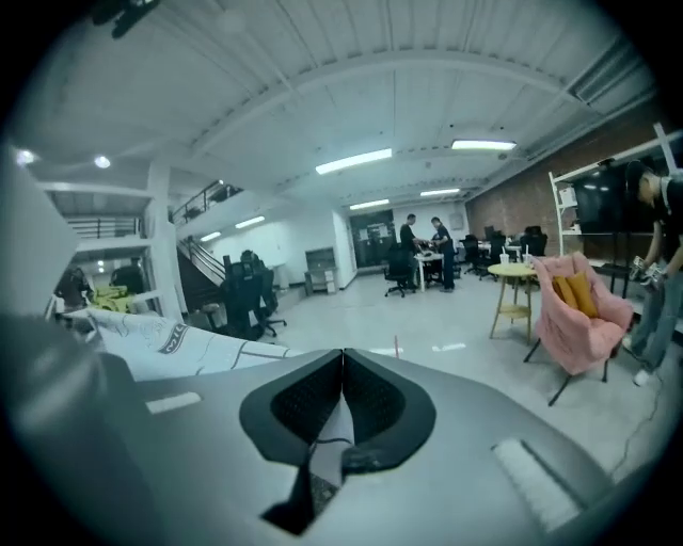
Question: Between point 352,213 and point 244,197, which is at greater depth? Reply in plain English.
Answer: Of the two, point 352,213 and point 244,197, the farther is point 352,213.

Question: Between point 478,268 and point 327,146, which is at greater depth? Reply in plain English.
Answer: Of the two, point 478,268 and point 327,146, the farther is point 478,268.

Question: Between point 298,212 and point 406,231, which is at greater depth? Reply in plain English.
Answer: Of the two, point 298,212 and point 406,231, the farther is point 298,212.

